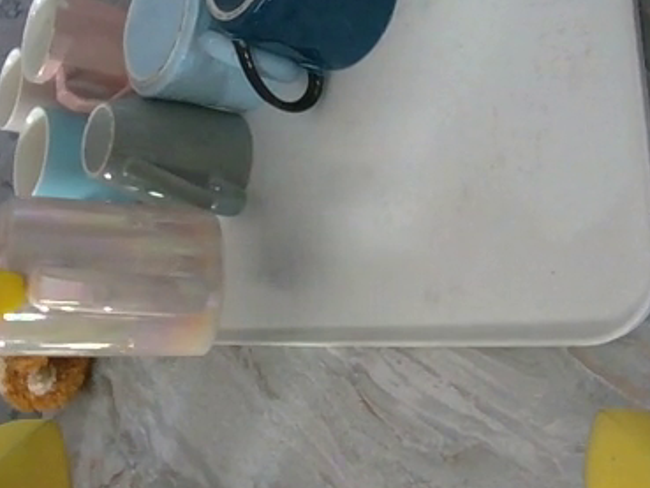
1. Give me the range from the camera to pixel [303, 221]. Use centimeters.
Approximately 44.9 centimeters.
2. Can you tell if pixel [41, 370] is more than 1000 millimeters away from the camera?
No
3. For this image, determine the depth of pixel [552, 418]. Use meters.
Approximately 0.309 meters.
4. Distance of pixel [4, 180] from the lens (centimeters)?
Roughly 77.2 centimeters from the viewpoint.
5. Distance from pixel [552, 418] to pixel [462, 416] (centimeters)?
Around 4.9 centimeters.
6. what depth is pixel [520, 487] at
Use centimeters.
Somewhere near 31.8 centimeters.
